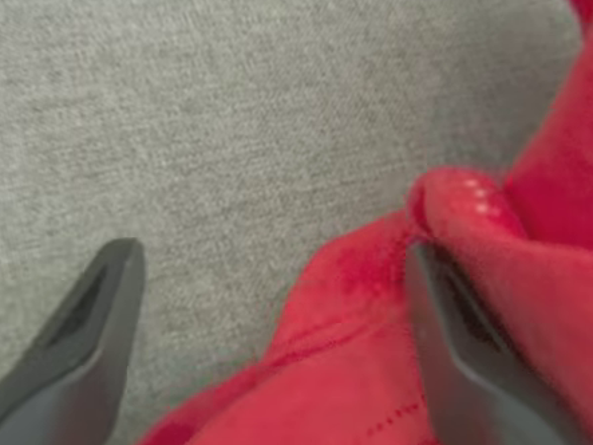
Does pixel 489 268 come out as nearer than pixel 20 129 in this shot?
Yes

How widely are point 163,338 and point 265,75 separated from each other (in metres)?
0.056

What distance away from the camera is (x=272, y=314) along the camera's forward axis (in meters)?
0.110

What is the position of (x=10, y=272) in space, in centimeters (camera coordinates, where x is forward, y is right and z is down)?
(10.4, -4.7, 0.8)

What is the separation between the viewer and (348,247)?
11.2 centimetres

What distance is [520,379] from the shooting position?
0.253 feet

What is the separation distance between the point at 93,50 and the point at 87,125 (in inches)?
0.67

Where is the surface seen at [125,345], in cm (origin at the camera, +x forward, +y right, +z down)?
(9.0, -2.4, 1.7)

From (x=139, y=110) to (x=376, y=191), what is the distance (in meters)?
0.047

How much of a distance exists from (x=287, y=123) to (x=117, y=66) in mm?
34

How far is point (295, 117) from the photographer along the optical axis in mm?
126

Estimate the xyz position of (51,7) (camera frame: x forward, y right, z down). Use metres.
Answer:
(0.126, -0.048, -0.043)

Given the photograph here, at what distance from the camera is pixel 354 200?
0.122 m

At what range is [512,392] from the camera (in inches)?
2.97

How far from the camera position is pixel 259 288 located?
0.365ft

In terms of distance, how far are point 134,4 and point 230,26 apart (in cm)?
2.0

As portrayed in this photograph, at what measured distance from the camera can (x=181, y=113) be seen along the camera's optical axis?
0.400ft

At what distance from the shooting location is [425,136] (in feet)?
0.429

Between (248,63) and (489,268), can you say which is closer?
(489,268)
